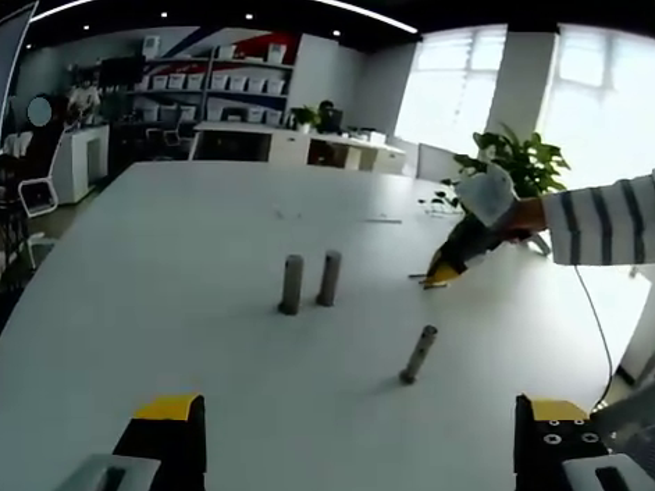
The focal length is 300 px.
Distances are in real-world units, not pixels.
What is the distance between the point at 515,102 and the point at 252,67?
4.184m

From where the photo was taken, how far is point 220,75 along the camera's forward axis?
422.5cm

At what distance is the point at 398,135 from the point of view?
13.922 feet

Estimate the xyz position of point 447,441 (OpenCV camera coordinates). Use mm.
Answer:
(98, 164, 192)

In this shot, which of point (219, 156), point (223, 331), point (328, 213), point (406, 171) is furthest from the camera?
point (219, 156)

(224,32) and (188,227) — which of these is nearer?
(188,227)

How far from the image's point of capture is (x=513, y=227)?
0.350m

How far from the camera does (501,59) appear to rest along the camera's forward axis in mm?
2298

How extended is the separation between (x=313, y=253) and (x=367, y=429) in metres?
0.302

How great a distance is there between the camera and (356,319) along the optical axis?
335mm

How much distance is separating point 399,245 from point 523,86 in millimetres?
2830

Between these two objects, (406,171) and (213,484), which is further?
(406,171)

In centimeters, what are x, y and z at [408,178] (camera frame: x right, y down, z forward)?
(38.2, -32.7, 136.1)

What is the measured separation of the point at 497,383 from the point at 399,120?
455.3cm

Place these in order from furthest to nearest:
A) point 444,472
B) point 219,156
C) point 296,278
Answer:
point 219,156, point 296,278, point 444,472

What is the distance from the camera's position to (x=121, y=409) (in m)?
0.167

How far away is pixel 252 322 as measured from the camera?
300 mm

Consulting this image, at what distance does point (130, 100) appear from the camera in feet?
12.587

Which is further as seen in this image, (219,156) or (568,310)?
(219,156)

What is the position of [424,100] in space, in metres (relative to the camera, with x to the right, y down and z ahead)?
(1.323, -2.086, 3.673)

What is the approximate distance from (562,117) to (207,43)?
5302 millimetres

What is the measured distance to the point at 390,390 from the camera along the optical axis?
24.2 centimetres

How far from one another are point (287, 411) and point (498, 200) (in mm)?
336
